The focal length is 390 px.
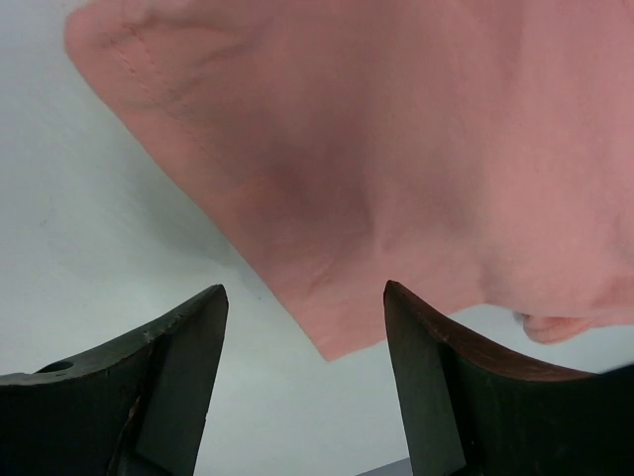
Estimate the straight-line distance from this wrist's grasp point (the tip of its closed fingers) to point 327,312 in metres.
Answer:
0.04

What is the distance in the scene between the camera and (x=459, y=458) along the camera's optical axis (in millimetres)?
73

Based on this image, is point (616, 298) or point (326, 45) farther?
point (616, 298)

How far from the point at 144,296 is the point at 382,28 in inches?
5.39

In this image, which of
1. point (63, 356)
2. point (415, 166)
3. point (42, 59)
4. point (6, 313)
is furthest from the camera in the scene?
point (63, 356)

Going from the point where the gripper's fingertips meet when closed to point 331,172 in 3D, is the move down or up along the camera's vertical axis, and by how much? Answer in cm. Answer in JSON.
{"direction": "up", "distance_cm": 4.3}

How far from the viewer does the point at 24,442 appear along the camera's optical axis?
5.3 cm

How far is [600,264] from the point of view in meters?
0.17

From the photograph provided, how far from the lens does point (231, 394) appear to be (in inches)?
9.08

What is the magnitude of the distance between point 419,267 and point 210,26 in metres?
0.12

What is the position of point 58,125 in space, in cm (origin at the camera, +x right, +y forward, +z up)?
(-7.7, 11.4, 3.4)

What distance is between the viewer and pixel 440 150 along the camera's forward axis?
0.13 m

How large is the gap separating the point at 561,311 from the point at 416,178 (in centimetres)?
11.1

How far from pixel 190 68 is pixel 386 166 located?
0.07m

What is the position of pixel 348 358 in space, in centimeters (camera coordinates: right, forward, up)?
(1.6, 21.9, -6.6)

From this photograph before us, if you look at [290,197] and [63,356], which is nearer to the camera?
[290,197]

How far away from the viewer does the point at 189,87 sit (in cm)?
10.9

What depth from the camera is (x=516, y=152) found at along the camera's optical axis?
0.13 meters

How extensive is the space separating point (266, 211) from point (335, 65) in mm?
56

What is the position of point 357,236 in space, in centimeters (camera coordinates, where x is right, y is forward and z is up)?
(1.5, 15.6, 0.2)

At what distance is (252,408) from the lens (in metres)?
0.24

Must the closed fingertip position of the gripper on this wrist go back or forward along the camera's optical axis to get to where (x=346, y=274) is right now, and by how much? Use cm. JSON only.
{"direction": "forward", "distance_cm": 2.1}

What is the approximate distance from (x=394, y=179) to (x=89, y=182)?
0.340ft

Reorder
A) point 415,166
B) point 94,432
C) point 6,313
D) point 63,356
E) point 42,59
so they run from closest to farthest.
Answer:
point 94,432 → point 42,59 → point 415,166 → point 6,313 → point 63,356

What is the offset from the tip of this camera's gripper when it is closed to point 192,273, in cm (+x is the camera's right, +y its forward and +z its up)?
(-4.7, 1.2, 0.6)

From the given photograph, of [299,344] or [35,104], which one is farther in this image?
[299,344]

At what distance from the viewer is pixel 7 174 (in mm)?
122
